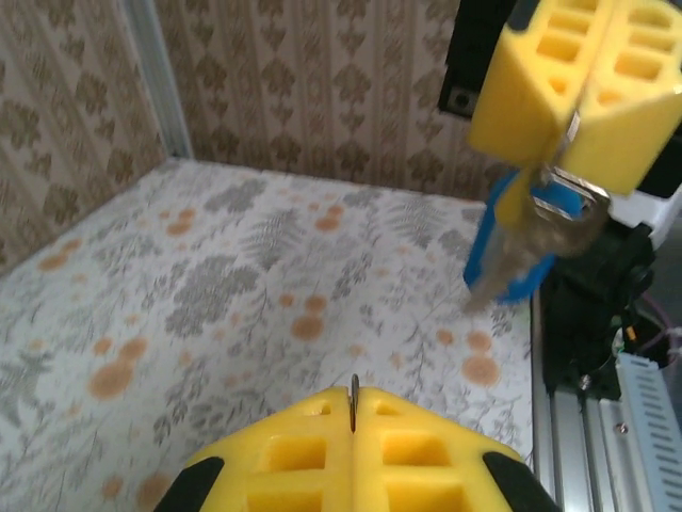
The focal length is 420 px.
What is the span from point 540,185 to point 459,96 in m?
0.101

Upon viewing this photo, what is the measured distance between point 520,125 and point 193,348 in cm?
45.6

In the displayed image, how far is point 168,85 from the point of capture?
829 millimetres

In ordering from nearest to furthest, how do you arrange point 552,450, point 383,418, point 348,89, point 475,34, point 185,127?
point 383,418 < point 475,34 < point 552,450 < point 348,89 < point 185,127

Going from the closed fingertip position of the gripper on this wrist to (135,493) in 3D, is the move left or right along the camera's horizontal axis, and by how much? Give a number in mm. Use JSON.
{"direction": "left", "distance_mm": 183}

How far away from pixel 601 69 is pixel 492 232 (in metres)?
0.047

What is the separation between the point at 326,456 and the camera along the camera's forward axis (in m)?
0.066

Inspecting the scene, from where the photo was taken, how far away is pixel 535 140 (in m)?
0.101

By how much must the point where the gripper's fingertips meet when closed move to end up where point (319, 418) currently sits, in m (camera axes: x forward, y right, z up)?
(-0.017, -0.007, 0.004)

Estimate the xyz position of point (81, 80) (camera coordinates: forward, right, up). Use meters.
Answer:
(0.684, -0.438, 0.293)

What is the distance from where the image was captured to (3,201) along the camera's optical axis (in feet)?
1.979

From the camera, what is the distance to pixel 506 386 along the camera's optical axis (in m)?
0.431

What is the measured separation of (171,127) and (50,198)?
0.296 metres

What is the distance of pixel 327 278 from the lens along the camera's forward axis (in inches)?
22.34

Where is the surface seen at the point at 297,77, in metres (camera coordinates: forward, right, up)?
(0.742, -0.084, 0.322)

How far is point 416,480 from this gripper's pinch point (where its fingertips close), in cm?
3.6

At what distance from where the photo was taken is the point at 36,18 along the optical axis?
0.604m

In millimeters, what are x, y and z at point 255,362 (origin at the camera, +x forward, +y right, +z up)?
(463, -100, -118)

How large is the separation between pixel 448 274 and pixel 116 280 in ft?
1.506

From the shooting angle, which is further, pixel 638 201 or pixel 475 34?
pixel 638 201

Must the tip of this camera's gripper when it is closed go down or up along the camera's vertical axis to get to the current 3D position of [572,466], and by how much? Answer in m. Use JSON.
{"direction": "down", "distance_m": 0.153}

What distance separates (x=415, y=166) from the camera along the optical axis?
2.540 ft

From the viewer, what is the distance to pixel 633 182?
112 mm

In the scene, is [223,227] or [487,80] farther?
[223,227]

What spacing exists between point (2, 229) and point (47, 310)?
184 millimetres

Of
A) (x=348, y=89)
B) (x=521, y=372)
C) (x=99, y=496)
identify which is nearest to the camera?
(x=99, y=496)
